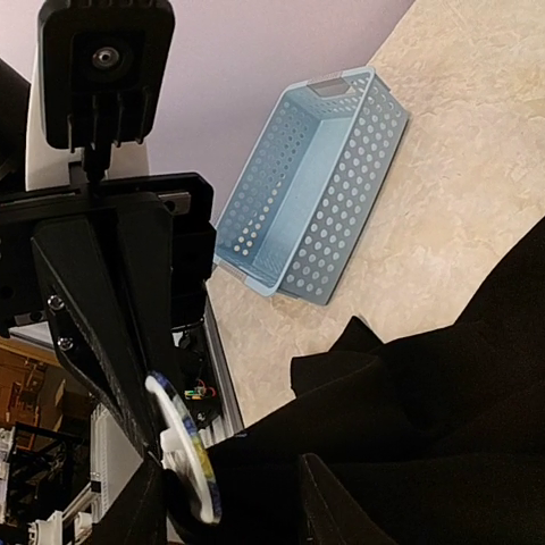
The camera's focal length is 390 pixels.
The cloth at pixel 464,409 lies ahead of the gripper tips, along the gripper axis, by 4.2in.
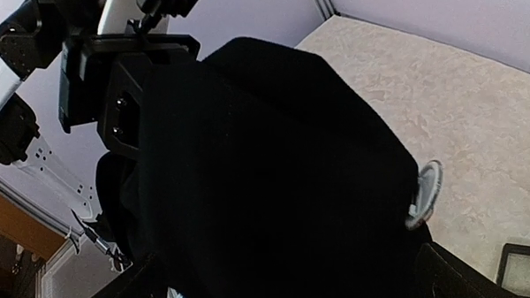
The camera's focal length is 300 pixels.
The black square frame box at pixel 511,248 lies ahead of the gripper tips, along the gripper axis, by 4.5in.
